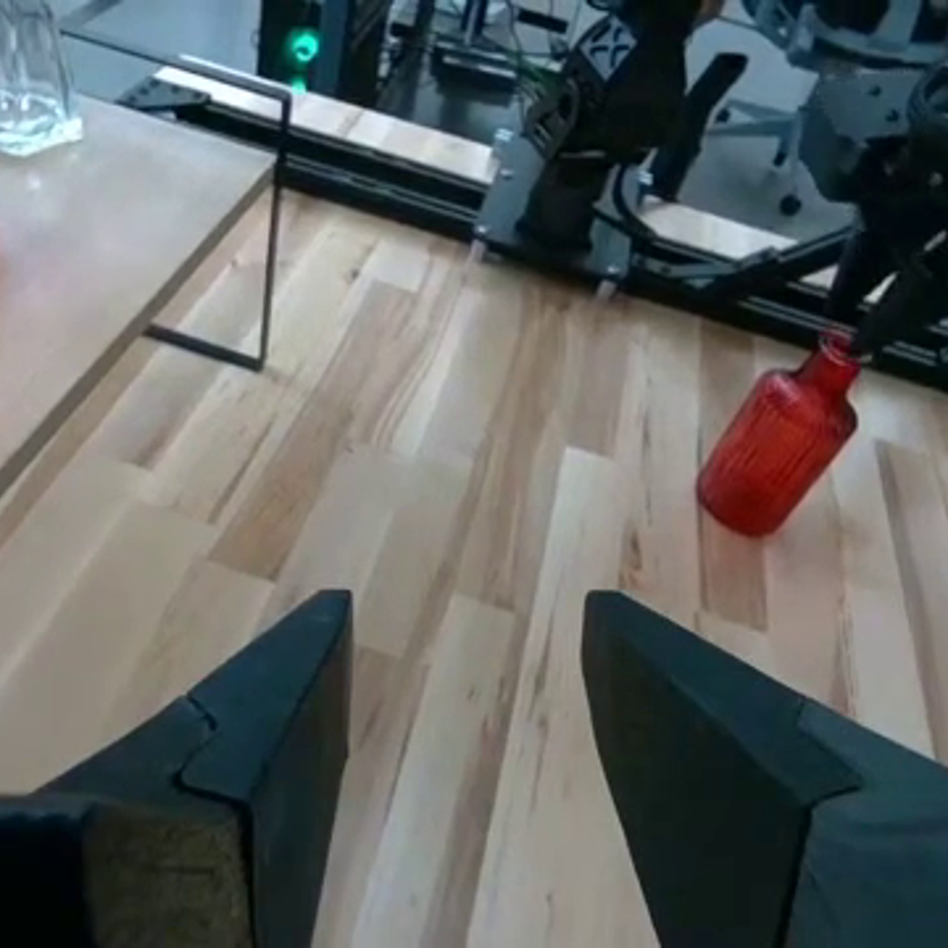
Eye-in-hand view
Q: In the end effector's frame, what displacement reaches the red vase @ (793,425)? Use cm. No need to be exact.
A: right 21, down 8 and forward 36
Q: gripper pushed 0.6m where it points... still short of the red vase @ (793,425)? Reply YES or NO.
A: NO
